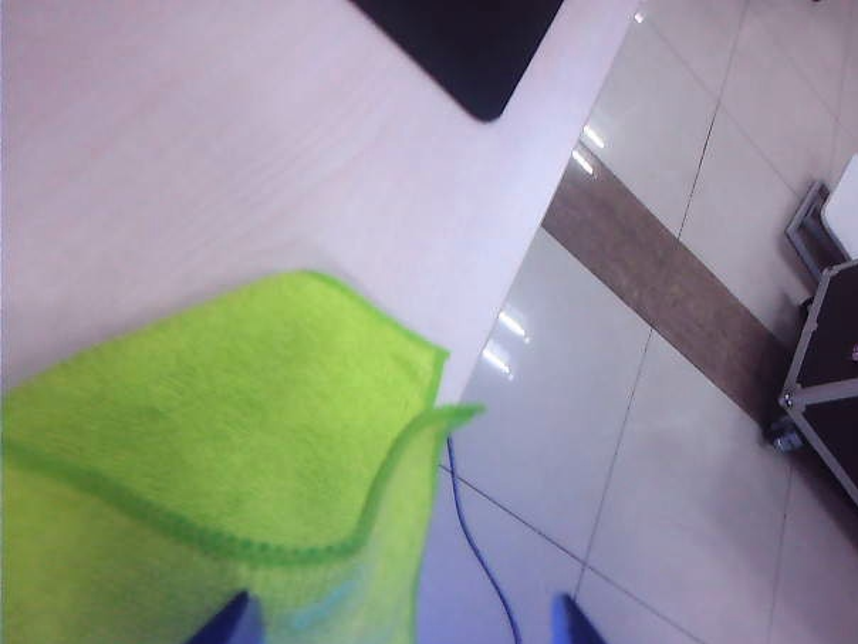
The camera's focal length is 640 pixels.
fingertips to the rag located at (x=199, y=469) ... 14.2cm.
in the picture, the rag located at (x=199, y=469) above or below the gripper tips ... Above.
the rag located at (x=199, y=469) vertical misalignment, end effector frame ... Down: 6.0cm.
